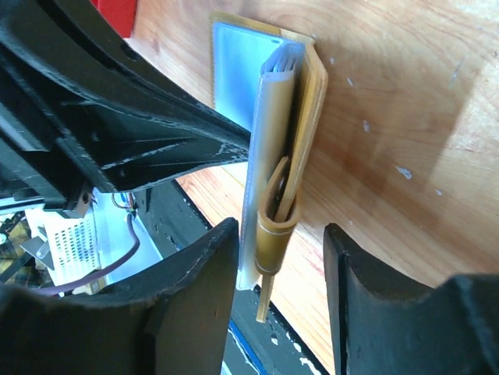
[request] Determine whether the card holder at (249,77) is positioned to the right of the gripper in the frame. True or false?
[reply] false
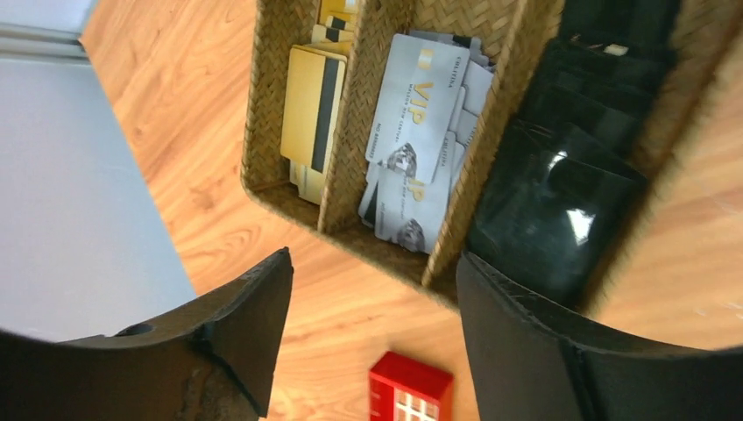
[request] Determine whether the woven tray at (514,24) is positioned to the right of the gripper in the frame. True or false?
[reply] true
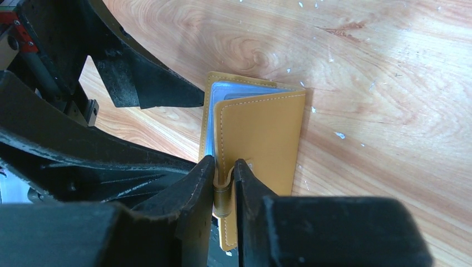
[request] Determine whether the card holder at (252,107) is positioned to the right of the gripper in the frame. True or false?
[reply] true
